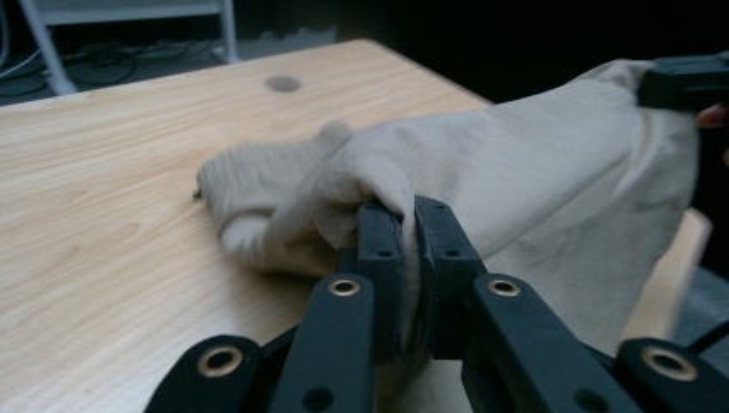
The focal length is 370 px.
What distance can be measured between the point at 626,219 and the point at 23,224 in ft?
1.36

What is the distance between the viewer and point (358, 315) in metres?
0.06

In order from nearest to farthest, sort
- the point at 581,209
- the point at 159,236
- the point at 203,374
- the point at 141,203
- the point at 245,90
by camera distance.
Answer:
the point at 203,374 < the point at 581,209 < the point at 159,236 < the point at 141,203 < the point at 245,90

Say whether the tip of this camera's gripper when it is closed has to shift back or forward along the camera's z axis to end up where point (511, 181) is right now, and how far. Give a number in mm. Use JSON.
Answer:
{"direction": "forward", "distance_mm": 47}

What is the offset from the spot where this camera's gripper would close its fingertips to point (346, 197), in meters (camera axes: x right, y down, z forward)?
(-0.016, -0.010, 0.009)

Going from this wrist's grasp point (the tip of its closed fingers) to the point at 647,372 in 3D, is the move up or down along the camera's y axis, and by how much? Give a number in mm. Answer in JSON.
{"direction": "down", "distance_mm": 18}

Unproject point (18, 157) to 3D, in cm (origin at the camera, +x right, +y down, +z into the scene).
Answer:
(-31.8, -4.5, 34.1)

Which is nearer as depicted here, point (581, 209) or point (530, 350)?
point (530, 350)

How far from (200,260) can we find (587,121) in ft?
0.92

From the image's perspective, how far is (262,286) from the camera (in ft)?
0.94

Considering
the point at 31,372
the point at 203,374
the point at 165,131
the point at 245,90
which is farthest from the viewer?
the point at 245,90

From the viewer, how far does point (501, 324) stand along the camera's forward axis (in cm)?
6.2

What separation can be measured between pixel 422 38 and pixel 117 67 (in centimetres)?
145.9

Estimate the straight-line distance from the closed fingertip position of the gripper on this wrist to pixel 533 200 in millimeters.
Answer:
76

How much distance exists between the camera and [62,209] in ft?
1.01

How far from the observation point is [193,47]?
203.1cm

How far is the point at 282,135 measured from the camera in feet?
1.43

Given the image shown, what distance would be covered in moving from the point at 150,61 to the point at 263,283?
6.573ft

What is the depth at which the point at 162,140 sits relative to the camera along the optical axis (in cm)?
39.3

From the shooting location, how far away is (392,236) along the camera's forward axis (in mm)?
90

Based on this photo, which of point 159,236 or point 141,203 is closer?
point 159,236

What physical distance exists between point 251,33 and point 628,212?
7.982 ft

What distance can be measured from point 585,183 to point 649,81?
9.5 cm

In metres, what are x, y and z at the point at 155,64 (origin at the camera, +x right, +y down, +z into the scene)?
(-1.025, -0.699, 1.827)

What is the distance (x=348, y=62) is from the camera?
0.62 metres

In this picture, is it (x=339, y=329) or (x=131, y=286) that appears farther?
(x=131, y=286)

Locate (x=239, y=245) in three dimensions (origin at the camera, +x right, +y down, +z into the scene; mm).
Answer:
(-92, 29, 278)
